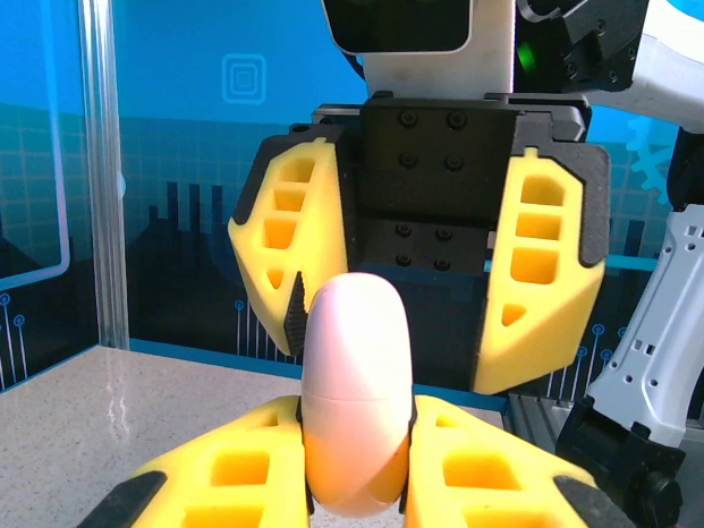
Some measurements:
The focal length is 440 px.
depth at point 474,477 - 2.8in
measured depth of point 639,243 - 25.0in
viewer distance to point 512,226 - 4.4in
